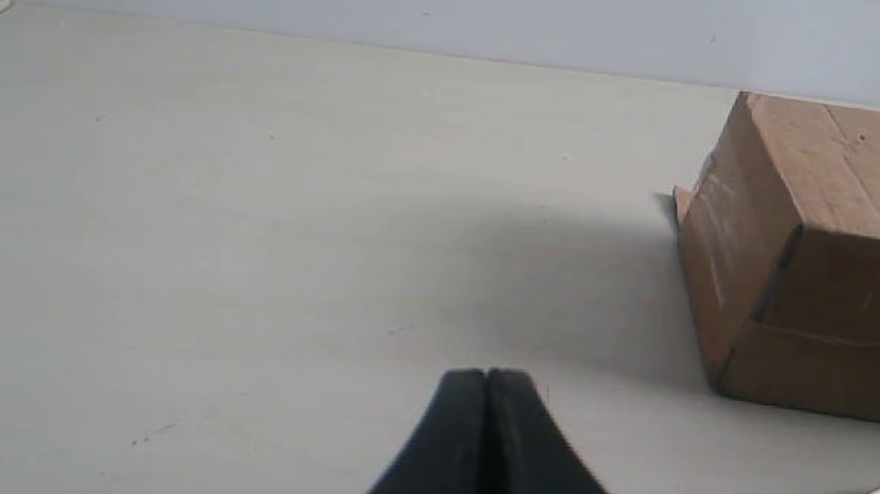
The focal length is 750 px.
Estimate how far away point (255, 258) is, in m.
0.411
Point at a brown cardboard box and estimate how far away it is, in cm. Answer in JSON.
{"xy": [828, 229], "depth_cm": 30.9}
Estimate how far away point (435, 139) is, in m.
0.543
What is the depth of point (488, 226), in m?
0.463
